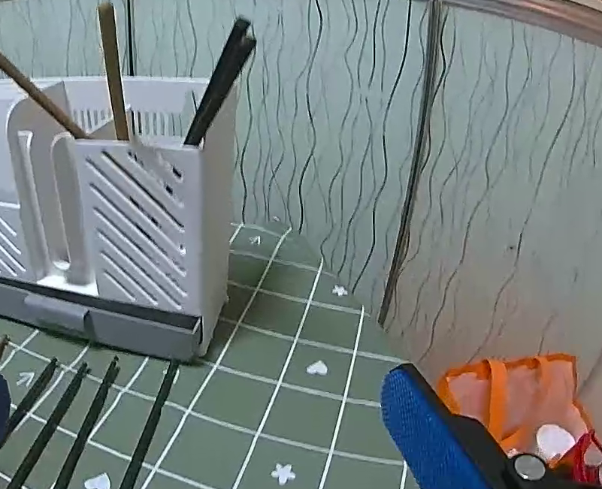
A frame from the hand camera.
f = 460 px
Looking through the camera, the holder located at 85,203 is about 268 mm away.
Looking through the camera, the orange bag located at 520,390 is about 604 mm away.
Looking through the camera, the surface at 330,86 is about 614 mm away.
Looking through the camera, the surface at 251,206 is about 733 mm away.
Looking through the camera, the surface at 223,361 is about 331 mm away.
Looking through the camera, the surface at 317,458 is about 267 mm away.
